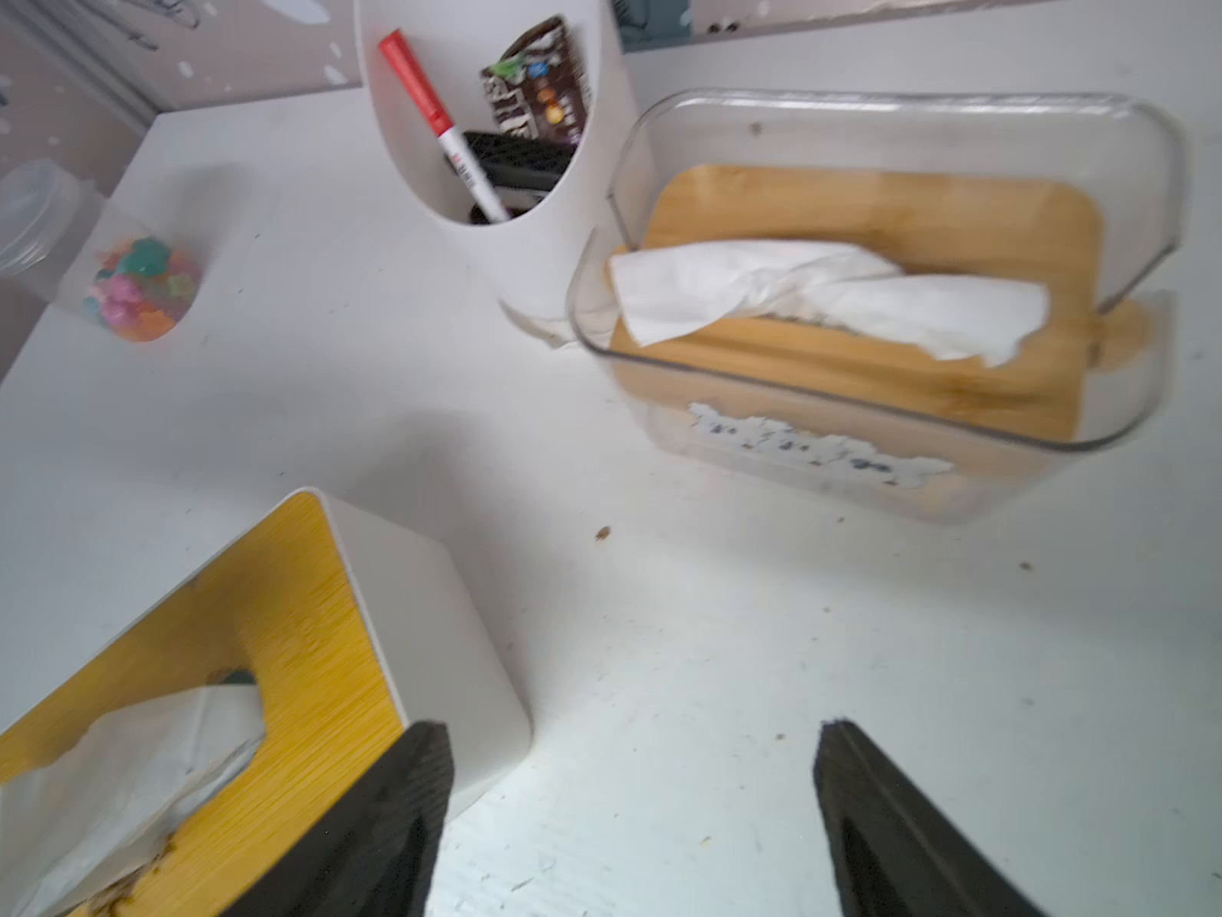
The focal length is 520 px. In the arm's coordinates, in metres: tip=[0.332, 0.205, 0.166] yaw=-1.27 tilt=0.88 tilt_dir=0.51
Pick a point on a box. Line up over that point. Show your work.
Box: at (305, 571)
Spot straight below the gripper: (711, 707)
Error right in the image: about -0.147 m
Error up in the image: about 0.046 m
Image right, in the arm's axes = (cos(yaw), sin(yaw)) = (cos(-1.27), sin(-1.27)) = (0.296, -0.955)
Image up, in the arm's axes = (-sin(yaw), cos(yaw)) = (0.955, 0.296)
Move = error right * image right + error up * image up = -0.147 * (0.296, -0.955) + 0.046 * (0.955, 0.296) = (0.000, 0.154) m
Goal = tip + move = (0.332, 0.205) + (0.000, 0.154) = (0.332, 0.359) m
Distance to move = sqrt(0.000^2 + 0.154^2) = 0.154 m
Already lined up (within 0.02 m)? 0.154 >= 0.02, so no
